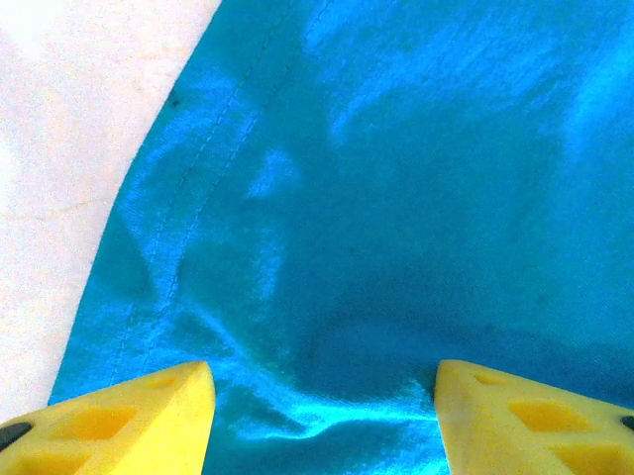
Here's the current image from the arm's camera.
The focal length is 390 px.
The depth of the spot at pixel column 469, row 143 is 88 millimeters.
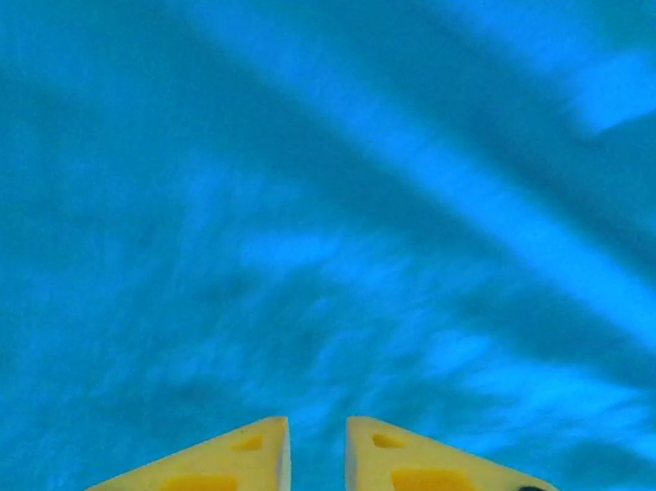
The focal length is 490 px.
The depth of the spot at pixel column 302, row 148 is 146 millimeters.
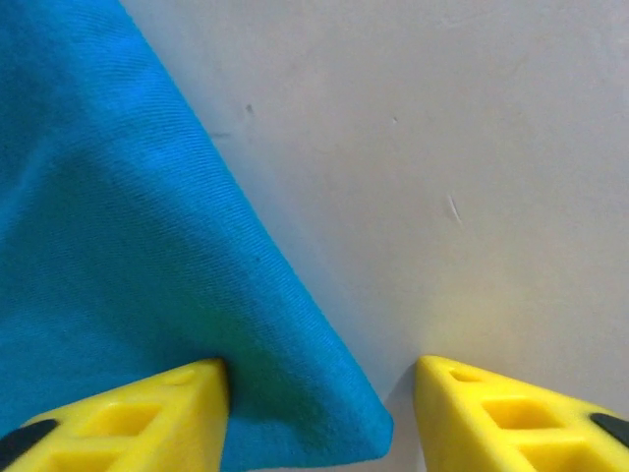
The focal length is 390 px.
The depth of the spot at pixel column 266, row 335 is 80 millimeters.
